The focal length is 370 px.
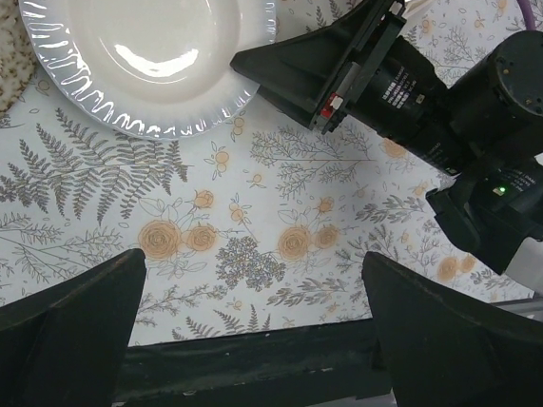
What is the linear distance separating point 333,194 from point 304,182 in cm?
4.1

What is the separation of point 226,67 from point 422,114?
0.162 meters

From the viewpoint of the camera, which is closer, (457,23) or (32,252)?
(32,252)

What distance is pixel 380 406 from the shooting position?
0.557m

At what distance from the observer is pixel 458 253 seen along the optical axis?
53.7 cm

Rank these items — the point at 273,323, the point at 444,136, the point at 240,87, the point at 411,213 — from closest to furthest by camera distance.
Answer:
the point at 444,136
the point at 240,87
the point at 273,323
the point at 411,213

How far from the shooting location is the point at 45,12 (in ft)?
0.799

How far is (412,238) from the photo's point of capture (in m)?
0.491

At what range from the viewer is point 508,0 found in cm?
45.5

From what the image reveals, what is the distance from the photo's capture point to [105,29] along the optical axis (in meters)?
0.276

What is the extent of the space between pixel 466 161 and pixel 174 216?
0.833ft

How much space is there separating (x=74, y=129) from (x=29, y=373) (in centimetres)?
26.8

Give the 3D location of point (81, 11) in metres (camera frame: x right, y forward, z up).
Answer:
(-0.134, 0.260, 0.135)

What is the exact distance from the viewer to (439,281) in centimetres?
53.5

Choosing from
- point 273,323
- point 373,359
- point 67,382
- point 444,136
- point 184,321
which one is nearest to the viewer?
point 67,382

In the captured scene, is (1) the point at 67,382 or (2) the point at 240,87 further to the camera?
(2) the point at 240,87

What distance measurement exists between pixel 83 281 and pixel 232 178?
0.871ft

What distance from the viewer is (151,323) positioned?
1.209ft

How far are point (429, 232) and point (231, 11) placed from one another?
0.366m

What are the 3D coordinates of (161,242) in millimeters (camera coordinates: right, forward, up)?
(-106, 352, -37)

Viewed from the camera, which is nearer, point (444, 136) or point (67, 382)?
point (67, 382)

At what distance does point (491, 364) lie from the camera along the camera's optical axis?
0.233 feet

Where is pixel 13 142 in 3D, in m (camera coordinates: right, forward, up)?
(-0.202, 0.283, 0.048)
